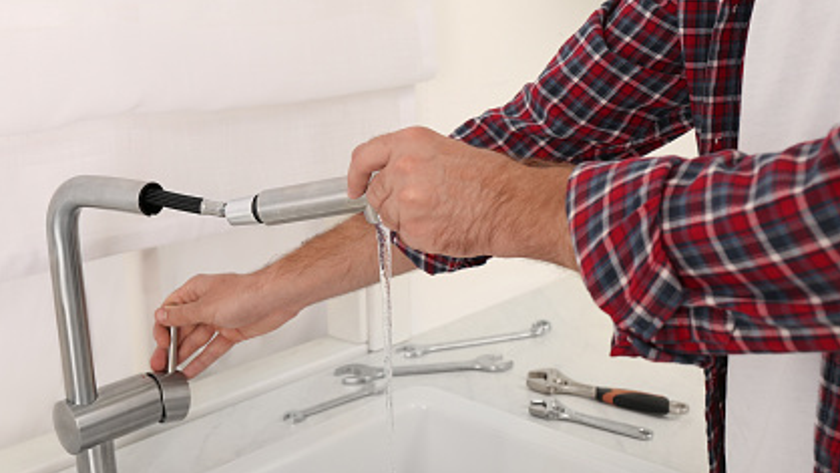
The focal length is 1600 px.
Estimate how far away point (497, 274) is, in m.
2.184
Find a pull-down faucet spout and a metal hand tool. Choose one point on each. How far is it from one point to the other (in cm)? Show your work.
Pull-down faucet spout: pixel (139, 393), depth ≈ 154.4 cm
Metal hand tool: pixel (421, 369), depth ≈ 188.9 cm
Gap in the image plane ≈ 27.5 cm
Depth gap = 188.9 - 154.4 = 34.5 cm
Straight-line distance = √(gap in the image plane² + depth gap²) = √(27.5² + 34.5²) = 44.1 cm
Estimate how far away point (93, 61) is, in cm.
154.7
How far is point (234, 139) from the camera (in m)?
1.713
